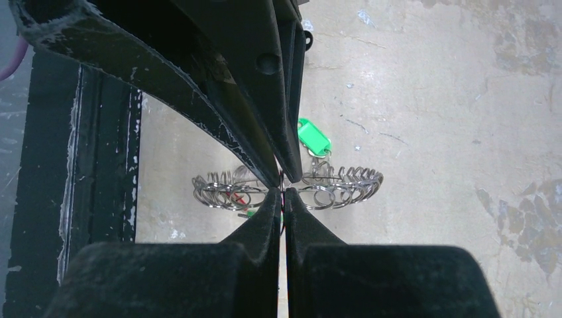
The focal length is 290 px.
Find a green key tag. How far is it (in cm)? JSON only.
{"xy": [313, 138], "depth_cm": 28.2}
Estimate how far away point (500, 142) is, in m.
0.321
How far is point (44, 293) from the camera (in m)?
0.264
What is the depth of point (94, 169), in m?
0.286
